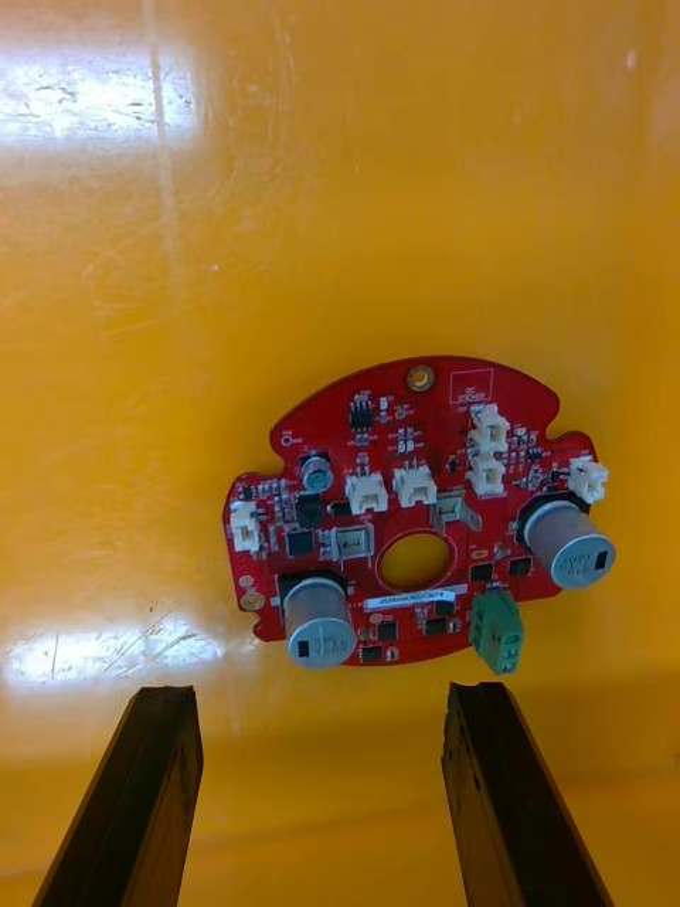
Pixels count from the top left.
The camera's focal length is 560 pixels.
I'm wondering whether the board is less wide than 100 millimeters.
Yep

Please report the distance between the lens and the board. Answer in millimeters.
135

